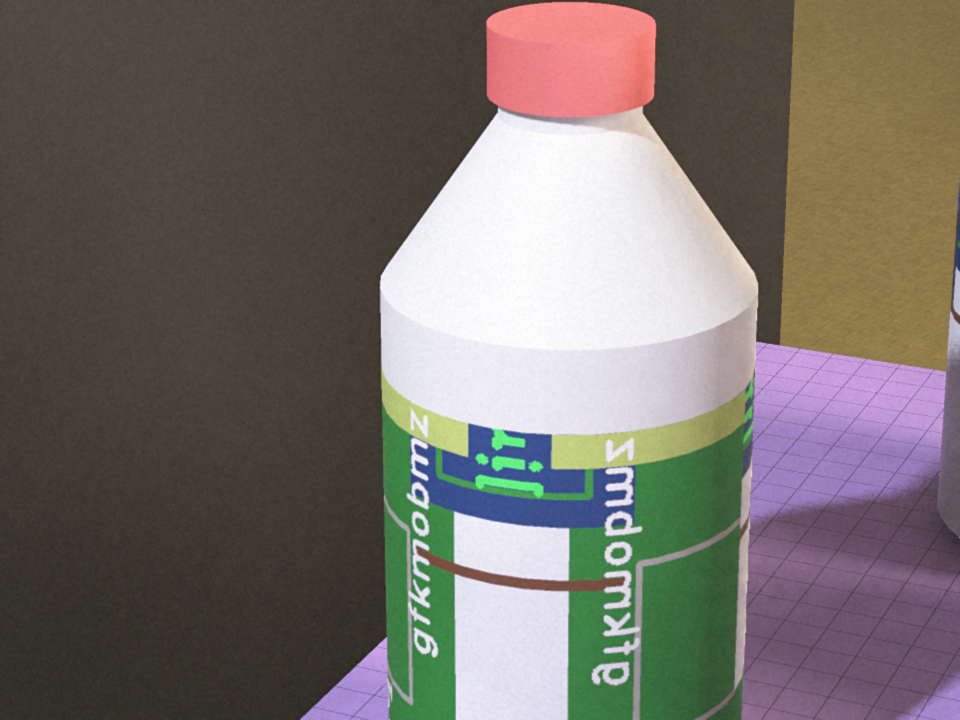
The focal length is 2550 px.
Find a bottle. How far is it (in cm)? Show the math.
Pixel: (567, 405)
Edges: (382, 361), (754, 361)
Size in the image = 754 - 382 = 372 px
Actual size ~ 6.8 cm
Depth = focal length * actual size / size in the image = 2550 * 6.8 / 372 = 46.6 cm
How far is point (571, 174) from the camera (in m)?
0.445
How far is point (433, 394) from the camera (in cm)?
45.3
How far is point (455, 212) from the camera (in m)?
0.455
